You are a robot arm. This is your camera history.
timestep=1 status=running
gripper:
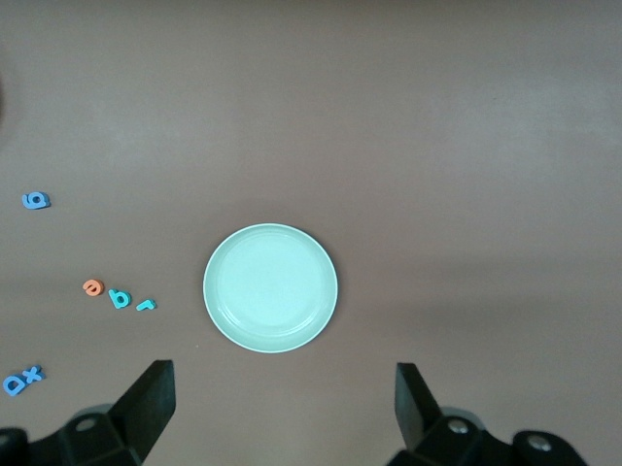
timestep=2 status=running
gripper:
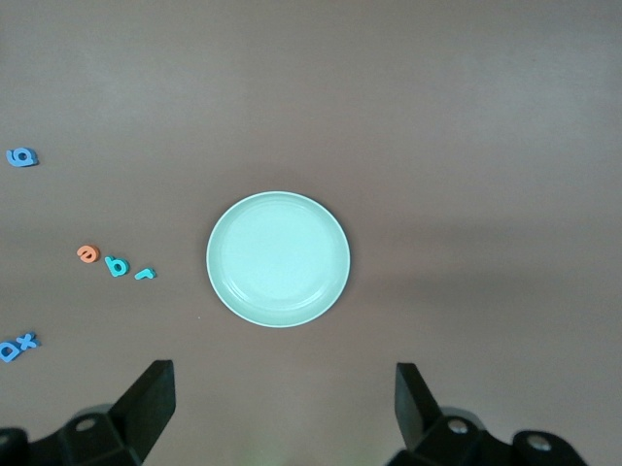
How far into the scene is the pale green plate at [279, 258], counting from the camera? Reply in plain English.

Roughly 539 millimeters.

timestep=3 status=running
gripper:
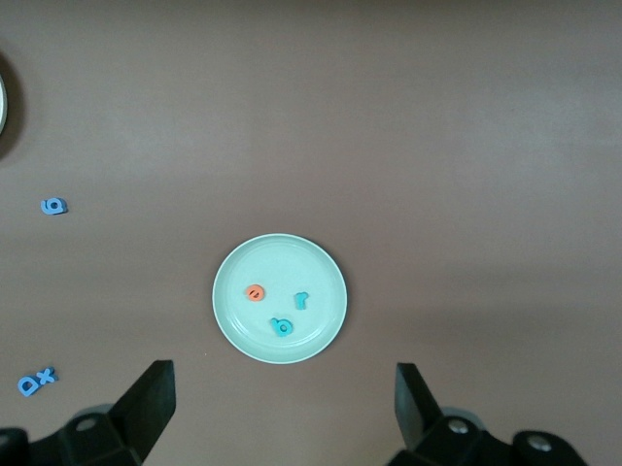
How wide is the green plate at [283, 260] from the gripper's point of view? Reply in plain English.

Maybe 199 millimeters.

